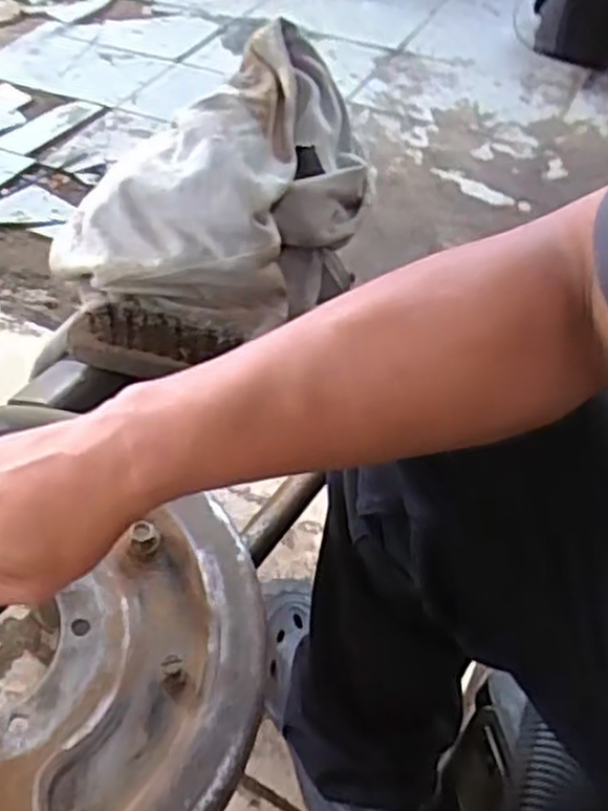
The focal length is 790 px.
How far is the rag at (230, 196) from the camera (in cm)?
57.2
